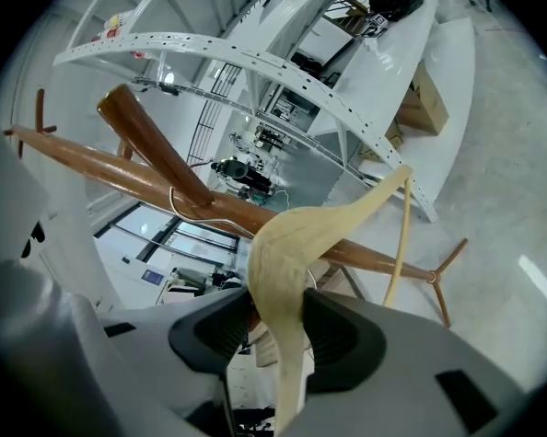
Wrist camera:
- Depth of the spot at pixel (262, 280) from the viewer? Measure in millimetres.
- The camera is 98 millimetres from the spot at pixel (262, 280).
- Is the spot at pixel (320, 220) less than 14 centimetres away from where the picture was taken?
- yes
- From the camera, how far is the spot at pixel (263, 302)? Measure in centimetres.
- About 9.8 centimetres from the camera.
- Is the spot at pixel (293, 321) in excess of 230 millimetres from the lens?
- no
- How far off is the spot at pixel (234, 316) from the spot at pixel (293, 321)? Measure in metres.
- About 0.052 metres, straight-line.
